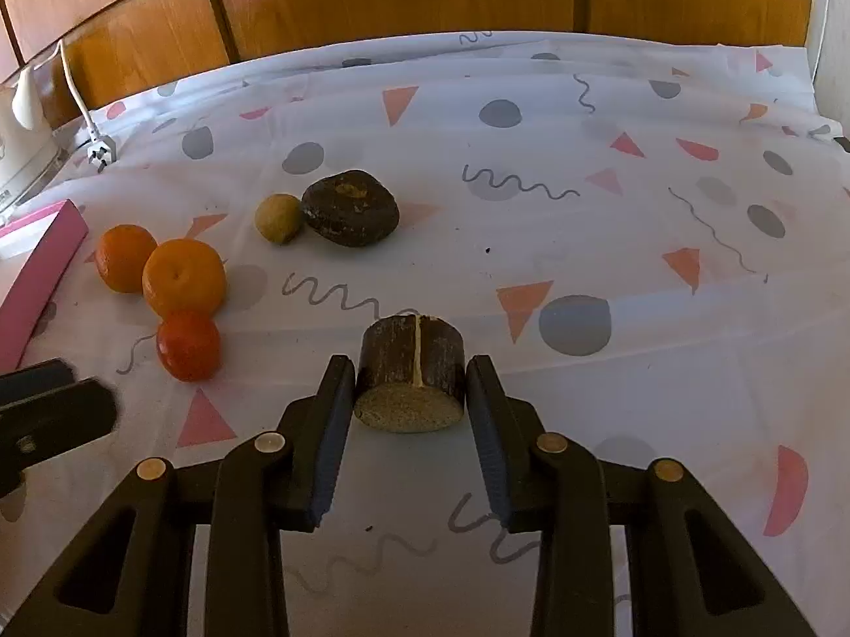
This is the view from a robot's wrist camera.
Input: So how far away from us is the small yellow fruit at x=278, y=217 in this picture? No need to be exact. Spell it out.
Output: twenty centimetres
Input: What gripper opening do I need for the small yellow fruit at x=278, y=217? No need to be exact. Spell it out.
Output: three centimetres
Input: What's the camera depth reading for the dark brown cut cylinder at x=412, y=358? No need to be exact. Spell it out.
Output: eleven centimetres
Input: Do you know how wide the dark brown cut cylinder at x=412, y=358 is? No need to be exact. Spell it out.
Output: three centimetres
